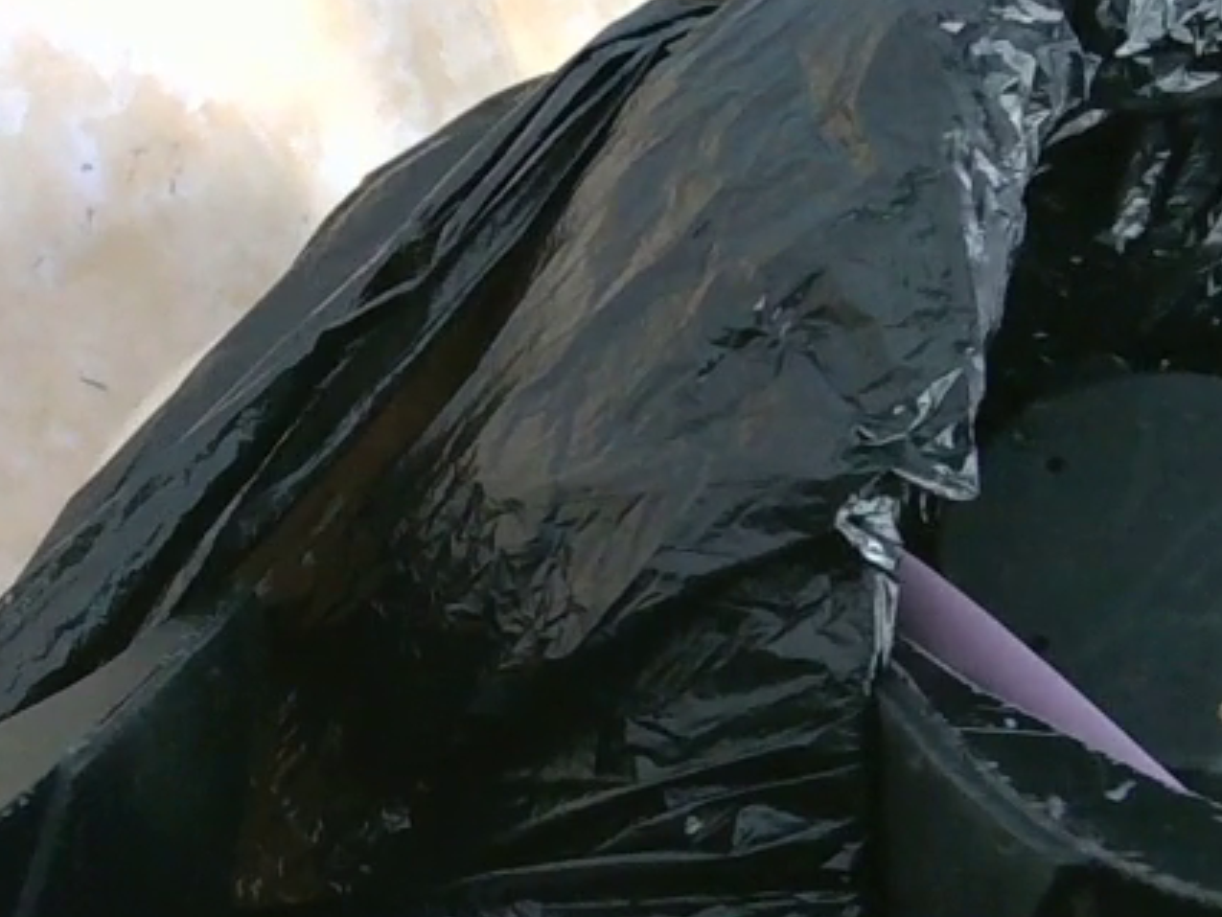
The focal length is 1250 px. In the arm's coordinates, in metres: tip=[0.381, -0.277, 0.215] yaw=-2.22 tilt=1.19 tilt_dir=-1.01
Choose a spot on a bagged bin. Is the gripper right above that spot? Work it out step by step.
Bagged bin: at (947, 173)
Going straight down, the gripper lands at: (523, 615)
Gap right in the image ≈ 0.013 m
Gap up in the image ≈ 0.044 m
Image right, in the arm's axes = (cos(yaw), sin(yaw)) = (cos(-2.22), sin(-2.22)) = (-0.605, -0.797)
Image up, in the arm's axes = (-sin(yaw), cos(yaw)) = (0.797, -0.605)
Move = gap right × image right + gap up × image up = 0.013 × (-0.605, -0.797) + 0.044 × (0.797, -0.605) = (0.027, -0.037) m
Target = tip + move = (0.381, -0.277) + (0.027, -0.037) = (0.408, -0.314) m
Length of the move = √(0.027² + (-0.037)²) = 0.046 m
Lined up (within 0.02 m)? 0.046 ≥ 0.02, so no
